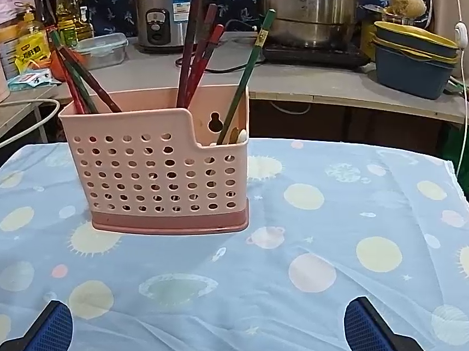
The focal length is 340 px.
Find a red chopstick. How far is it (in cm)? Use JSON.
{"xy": [199, 69], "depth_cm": 31.3}
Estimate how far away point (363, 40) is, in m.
0.833
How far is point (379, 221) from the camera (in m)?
0.365
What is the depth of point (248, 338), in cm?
26.7
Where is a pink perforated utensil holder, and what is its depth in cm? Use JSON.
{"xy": [150, 172], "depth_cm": 32.6}
